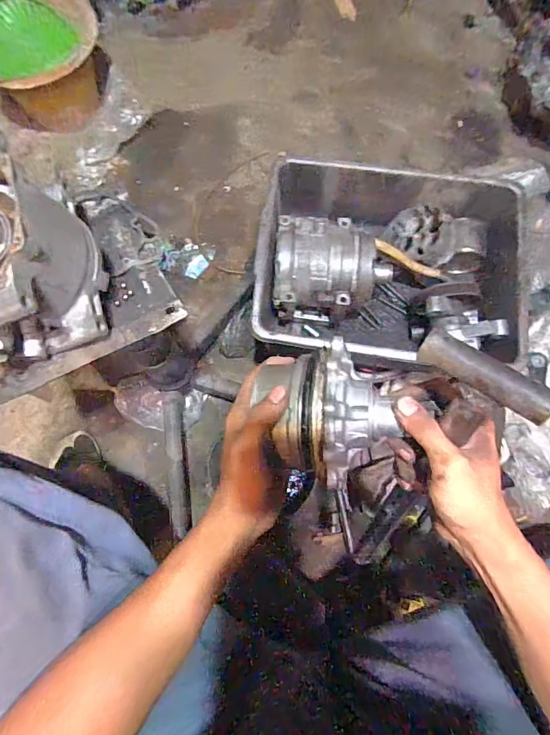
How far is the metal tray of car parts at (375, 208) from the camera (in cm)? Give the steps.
Endpoints: (254, 261), (519, 261)
Real size ≈ 43.2 cm
Size in pixels = 519 - 254 = 265 px
Focal length ≈ 410 px
Distance from the camera = focal length × real size / size in pixels = 410 × 43.2 / 265 = 66.8 cm
